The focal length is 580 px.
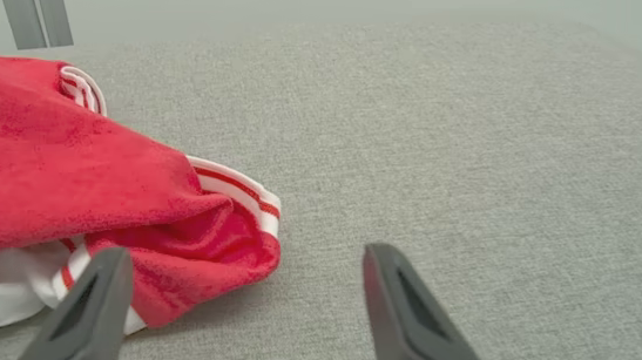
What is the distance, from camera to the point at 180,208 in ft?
0.667

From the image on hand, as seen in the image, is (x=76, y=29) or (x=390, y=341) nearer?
(x=390, y=341)

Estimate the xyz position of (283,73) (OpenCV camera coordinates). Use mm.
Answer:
(-26, -71, 391)

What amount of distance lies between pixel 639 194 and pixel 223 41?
29.0cm

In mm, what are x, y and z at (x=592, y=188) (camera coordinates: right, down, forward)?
(127, 5, 299)

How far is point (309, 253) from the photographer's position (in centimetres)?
24.6

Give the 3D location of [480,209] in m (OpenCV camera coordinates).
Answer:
(0.072, 0.014, 0.280)

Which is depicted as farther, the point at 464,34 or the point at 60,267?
the point at 464,34

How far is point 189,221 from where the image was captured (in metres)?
0.211

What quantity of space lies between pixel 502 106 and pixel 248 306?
8.51 inches

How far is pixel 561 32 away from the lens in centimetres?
48.3

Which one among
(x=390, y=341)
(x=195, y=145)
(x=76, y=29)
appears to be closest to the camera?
(x=390, y=341)

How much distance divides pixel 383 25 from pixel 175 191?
0.322 meters

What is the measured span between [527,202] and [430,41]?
0.656 ft

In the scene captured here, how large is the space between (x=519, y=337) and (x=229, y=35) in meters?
0.324

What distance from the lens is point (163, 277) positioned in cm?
19.4

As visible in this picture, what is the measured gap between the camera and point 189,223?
0.694 ft

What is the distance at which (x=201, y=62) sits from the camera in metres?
0.404

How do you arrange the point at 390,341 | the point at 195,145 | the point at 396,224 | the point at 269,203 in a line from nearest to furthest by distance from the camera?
the point at 390,341, the point at 269,203, the point at 396,224, the point at 195,145

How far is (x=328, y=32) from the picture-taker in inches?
18.41

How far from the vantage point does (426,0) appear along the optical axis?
2.714 ft

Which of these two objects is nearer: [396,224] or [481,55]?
[396,224]
